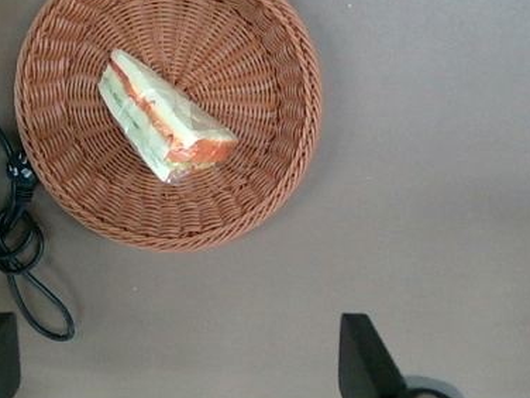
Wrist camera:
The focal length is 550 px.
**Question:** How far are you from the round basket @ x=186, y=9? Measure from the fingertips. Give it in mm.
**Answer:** From the fingertips, the distance to the round basket @ x=186, y=9 comes to 419 millimeters.

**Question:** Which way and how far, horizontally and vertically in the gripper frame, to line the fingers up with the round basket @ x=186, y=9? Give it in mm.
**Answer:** In the gripper's frame, pointing the fingers straight at the round basket @ x=186, y=9 calls for a shift of 22 millimeters to the left and 123 millimeters up.

